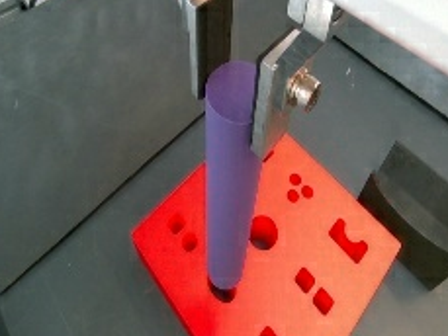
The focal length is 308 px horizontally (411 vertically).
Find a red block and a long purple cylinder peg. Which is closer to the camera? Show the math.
Red block: pixel (345, 309), depth ≈ 32.6 cm
Long purple cylinder peg: pixel (228, 192), depth ≈ 18.0 cm
Depths: 18.0 < 32.6
Closer to the camera: long purple cylinder peg
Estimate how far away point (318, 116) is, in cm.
51.6
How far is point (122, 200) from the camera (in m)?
0.444
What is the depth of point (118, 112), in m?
0.440
